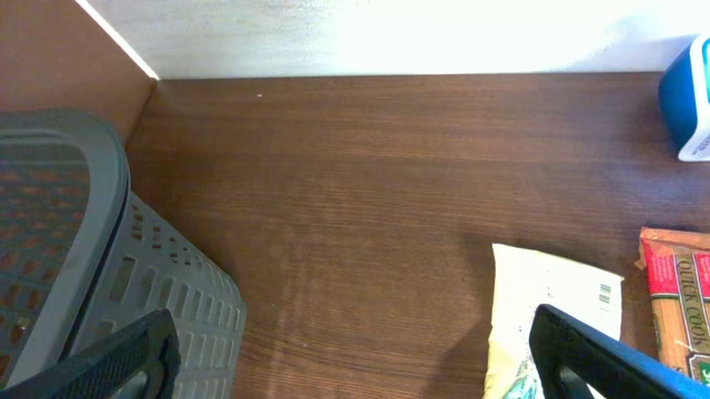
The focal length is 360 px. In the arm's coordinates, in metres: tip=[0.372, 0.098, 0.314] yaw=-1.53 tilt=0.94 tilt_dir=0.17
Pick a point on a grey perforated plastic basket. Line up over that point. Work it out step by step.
Grey perforated plastic basket: pixel (156, 273)
Spot straight below the gripper: (406, 370)
Offset right in the image ~ -0.159 m
Offset up in the image ~ 0.054 m
Image right, in the arm's axes = (cos(yaw), sin(yaw)) = (cos(-1.53), sin(-1.53)) = (0.041, -0.999)
Image up, in the arm's axes = (-sin(yaw), cos(yaw)) = (0.999, 0.041)
Move = offset right * image right + offset up * image up = -0.159 * (0.041, -0.999) + 0.054 * (0.999, 0.041) = (0.047, 0.161) m
New position = tip + move = (0.372, 0.098) + (0.047, 0.161) = (0.419, 0.259) m
Distance to move = sqrt(0.047**2 + 0.161**2) = 0.168 m
Lined up before moving (within 0.02 m)? 0.168 >= 0.02, so no
